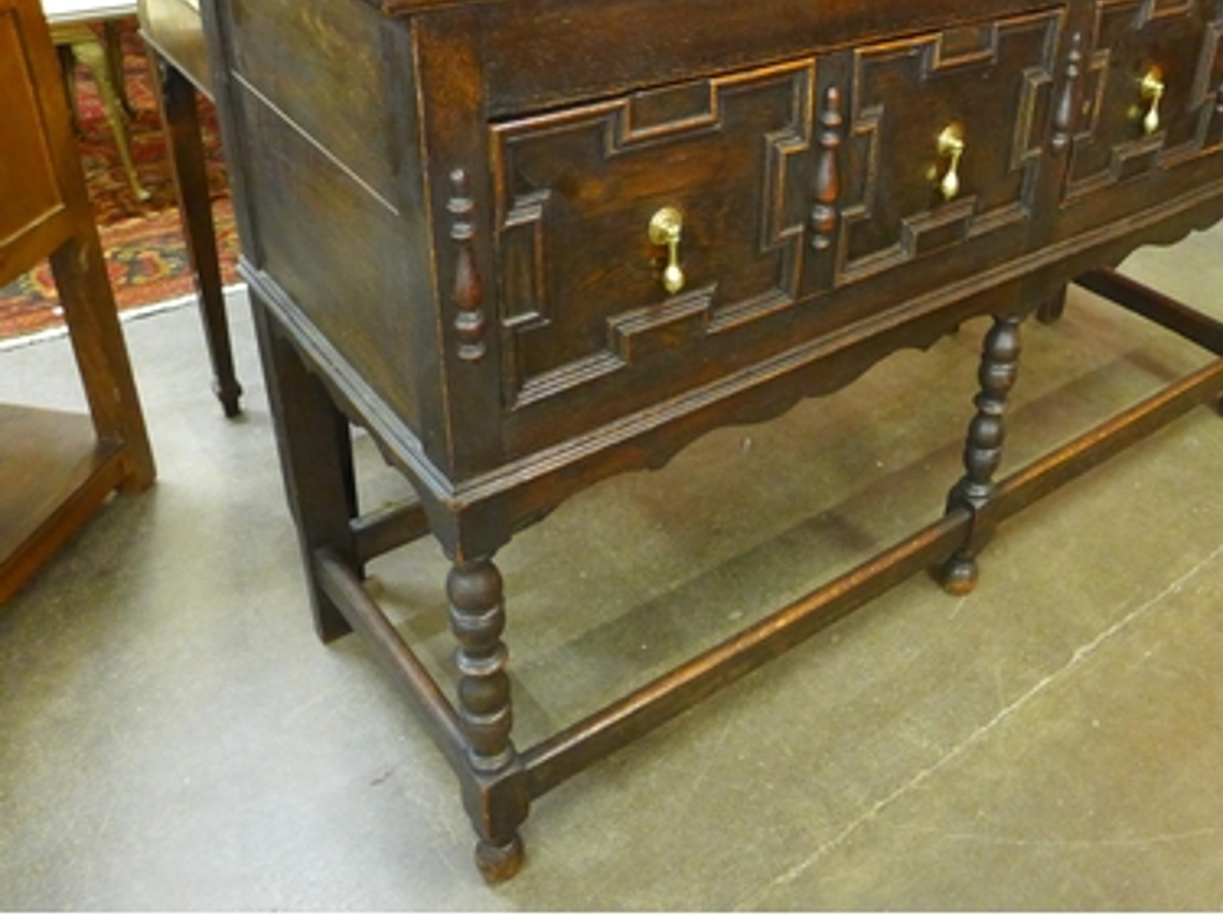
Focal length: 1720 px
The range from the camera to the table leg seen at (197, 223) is 2.52 m.
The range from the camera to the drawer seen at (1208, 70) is 2.28 m.
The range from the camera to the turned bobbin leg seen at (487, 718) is 1.87 m.
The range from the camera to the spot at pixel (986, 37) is 1.91 m.
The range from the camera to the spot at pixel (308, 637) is 2.28 m.
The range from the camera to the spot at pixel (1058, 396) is 2.94 m.
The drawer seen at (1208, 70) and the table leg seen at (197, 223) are 1.46 m apart.
